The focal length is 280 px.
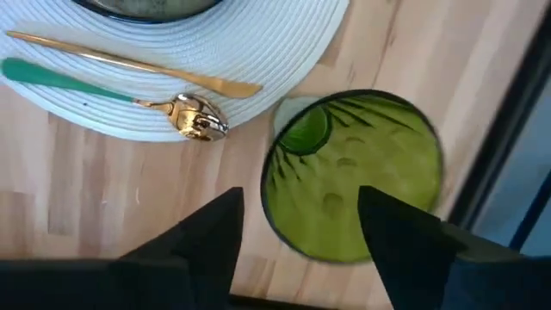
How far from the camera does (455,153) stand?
0.311m

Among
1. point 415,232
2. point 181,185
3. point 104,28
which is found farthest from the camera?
point 181,185

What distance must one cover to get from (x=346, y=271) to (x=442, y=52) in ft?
0.878

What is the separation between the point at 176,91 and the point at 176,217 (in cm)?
13.5

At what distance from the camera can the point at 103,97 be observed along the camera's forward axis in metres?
0.264

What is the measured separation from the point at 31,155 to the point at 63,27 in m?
0.130

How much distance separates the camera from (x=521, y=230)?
33.7 cm

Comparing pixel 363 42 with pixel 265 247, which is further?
pixel 265 247

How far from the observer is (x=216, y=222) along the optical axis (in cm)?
7.4

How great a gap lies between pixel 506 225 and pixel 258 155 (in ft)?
1.009

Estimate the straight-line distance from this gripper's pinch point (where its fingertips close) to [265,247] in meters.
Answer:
0.234

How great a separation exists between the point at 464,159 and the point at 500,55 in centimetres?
11.3

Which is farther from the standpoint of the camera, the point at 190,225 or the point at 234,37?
the point at 234,37

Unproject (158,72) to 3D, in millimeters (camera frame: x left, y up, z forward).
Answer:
(108, 78, 260)

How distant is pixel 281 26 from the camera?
0.258 metres

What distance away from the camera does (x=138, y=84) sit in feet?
0.859

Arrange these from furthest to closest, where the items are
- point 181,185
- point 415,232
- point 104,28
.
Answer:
point 181,185 > point 104,28 > point 415,232

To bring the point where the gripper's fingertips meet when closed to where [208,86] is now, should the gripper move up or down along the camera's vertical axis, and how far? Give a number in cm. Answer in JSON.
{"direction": "up", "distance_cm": 8.5}

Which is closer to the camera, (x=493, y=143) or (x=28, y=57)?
(x=28, y=57)

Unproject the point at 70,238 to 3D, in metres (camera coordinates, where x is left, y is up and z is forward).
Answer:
(0.224, -0.090, 0.302)

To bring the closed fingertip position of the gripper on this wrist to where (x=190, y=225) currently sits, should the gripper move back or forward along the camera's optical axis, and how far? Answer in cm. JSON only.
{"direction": "back", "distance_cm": 3.7}

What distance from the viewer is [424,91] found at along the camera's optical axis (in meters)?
0.289

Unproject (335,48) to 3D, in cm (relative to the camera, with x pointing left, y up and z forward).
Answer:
(-5.8, 10.4, 27.0)

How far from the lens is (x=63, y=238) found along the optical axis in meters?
0.302

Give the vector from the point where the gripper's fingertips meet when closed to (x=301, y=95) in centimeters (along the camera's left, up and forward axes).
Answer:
(-1.6, 7.9, 17.0)

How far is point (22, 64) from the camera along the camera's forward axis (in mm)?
247
